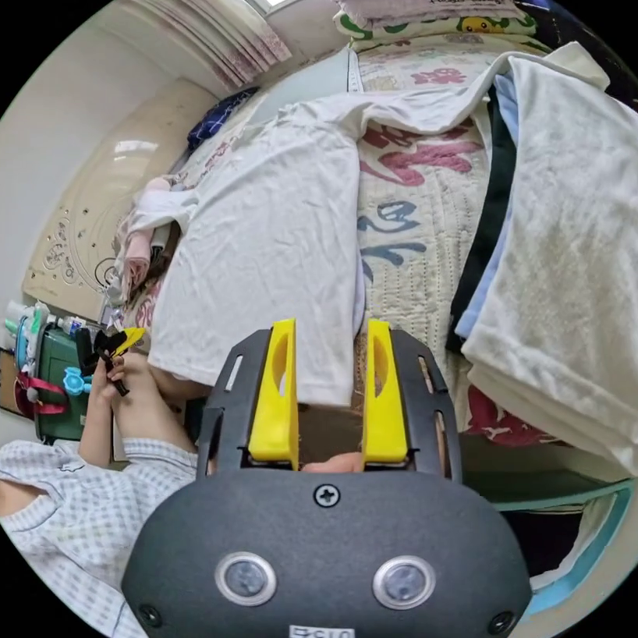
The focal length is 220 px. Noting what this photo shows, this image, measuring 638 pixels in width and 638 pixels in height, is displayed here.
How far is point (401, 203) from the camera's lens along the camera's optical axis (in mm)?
260

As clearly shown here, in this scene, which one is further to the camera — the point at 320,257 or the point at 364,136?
the point at 364,136

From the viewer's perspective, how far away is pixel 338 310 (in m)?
0.229

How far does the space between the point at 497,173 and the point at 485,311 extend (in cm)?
16.2

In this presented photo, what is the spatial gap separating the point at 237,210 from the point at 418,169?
351mm

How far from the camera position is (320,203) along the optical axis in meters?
0.291

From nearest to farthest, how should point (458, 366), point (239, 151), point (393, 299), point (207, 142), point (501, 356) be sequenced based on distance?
1. point (501, 356)
2. point (458, 366)
3. point (393, 299)
4. point (239, 151)
5. point (207, 142)

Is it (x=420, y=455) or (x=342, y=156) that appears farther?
(x=342, y=156)

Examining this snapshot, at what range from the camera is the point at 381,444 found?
5.9 cm

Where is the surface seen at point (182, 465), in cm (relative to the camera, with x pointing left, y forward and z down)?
(36.6, 43.7, 38.0)

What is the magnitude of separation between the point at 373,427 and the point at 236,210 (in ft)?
1.577

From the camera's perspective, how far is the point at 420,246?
224 mm

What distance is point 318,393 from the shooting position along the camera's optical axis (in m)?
0.216

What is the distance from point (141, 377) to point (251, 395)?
2.301ft

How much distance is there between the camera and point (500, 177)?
149 mm

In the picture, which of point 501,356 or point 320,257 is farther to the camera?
point 320,257

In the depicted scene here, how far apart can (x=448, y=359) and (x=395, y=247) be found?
0.455 feet

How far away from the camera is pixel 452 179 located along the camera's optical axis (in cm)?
21.9

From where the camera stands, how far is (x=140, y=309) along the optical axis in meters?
0.601

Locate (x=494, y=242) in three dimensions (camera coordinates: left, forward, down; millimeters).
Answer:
(-159, 154, -71)

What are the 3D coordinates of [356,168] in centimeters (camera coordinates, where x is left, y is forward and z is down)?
(-5.5, 28.5, -22.7)

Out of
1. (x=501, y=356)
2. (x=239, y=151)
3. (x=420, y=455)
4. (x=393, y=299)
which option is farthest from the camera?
(x=239, y=151)

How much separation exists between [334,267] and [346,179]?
148 mm
